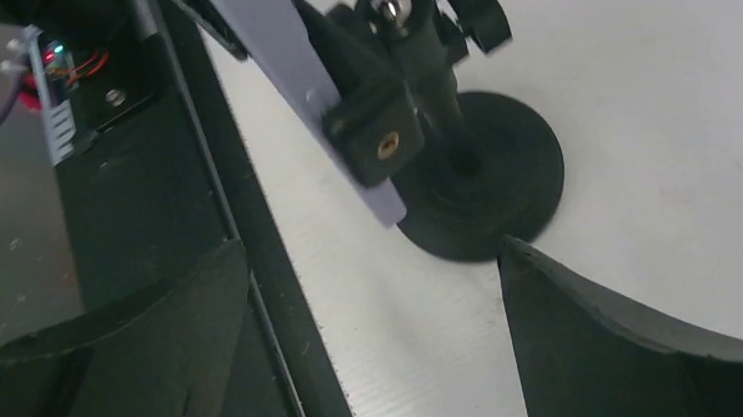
How far forward along the gripper's pointing direction does the phone stand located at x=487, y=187 sit relative to the gripper's fingertips? [centimetres] Round it. Leave out the unit.

11

How far must the arm move sideways so the gripper is aligned with the phone stand? [centimetres] Round it.

7 to the right

